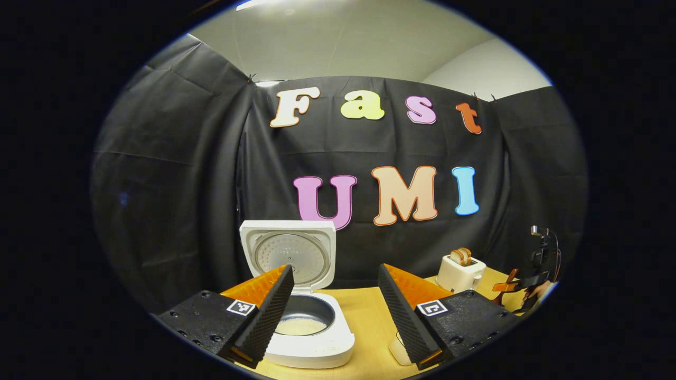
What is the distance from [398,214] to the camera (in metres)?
0.717

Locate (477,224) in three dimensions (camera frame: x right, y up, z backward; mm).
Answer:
(749, -194, -650)

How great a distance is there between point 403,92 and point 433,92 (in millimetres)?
237

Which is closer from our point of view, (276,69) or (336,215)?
(336,215)

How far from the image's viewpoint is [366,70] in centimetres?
122.0

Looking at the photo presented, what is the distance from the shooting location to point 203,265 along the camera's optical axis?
1.498 ft

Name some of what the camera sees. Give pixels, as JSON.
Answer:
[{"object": "rice cooker", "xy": [311, 327]}]

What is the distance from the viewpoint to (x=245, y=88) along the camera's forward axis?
2.540 feet

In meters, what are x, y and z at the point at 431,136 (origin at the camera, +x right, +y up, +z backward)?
(0.498, 0.332, -0.743)

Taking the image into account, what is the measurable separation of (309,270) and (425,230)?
22.71 inches

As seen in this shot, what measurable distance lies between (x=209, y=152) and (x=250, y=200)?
33.8 cm

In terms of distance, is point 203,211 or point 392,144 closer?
point 203,211

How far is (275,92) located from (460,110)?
1.216 meters

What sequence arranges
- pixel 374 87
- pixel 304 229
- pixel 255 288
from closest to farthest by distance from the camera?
pixel 255 288 → pixel 304 229 → pixel 374 87

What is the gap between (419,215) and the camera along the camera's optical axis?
2.319 ft

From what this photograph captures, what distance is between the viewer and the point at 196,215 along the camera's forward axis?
47.9 cm

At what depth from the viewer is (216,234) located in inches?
22.70

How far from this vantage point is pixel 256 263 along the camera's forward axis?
372 millimetres
